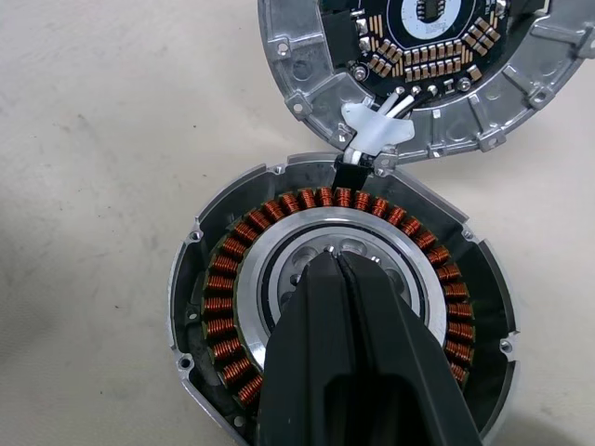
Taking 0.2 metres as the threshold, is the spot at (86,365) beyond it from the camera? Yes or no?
No

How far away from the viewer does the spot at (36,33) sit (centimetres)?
17.0 centimetres

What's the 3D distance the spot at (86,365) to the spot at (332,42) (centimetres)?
11.2 centimetres

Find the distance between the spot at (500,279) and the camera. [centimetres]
10.2 centimetres

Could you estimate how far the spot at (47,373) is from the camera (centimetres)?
9.9 centimetres

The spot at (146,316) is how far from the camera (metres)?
0.110 metres

